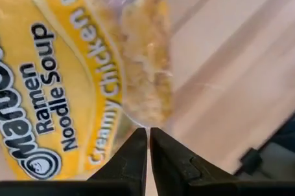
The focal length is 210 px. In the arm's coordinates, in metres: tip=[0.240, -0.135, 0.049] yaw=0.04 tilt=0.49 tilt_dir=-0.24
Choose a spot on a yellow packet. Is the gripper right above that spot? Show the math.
Yellow packet: at (59, 81)
Spot straight below the gripper: (131, 121)
Error right in the picture ≈ -0.036 m
Error up in the picture ≈ 0.031 m
Picture right, in the arm's axes = (cos(yaw), sin(yaw)) = (cos(0.04), sin(0.04)) = (0.999, 0.040)
Picture up, in the arm's axes = (-sin(yaw), cos(yaw)) = (-0.040, 0.999)
Move = error right * picture right + error up * picture up = -0.036 * (0.999, 0.040) + 0.031 * (-0.040, 0.999) = (-0.037, 0.030) m
Target = tip + move = (0.240, -0.135) + (-0.037, 0.030) = (0.203, -0.105) m
Distance to move = sqrt((-0.037)^2 + 0.030^2) = 0.048 m
Lined up (within 0.02 m)? 0.048 >= 0.02, so no
